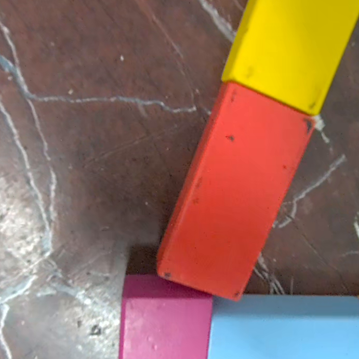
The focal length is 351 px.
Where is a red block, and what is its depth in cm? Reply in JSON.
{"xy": [235, 191], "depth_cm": 10.8}
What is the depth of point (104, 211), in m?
0.119
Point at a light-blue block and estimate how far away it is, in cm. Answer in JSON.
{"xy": [288, 343], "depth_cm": 12.2}
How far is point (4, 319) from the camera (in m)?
0.123
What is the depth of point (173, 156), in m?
0.118
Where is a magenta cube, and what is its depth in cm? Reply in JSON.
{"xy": [164, 332], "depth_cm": 11.5}
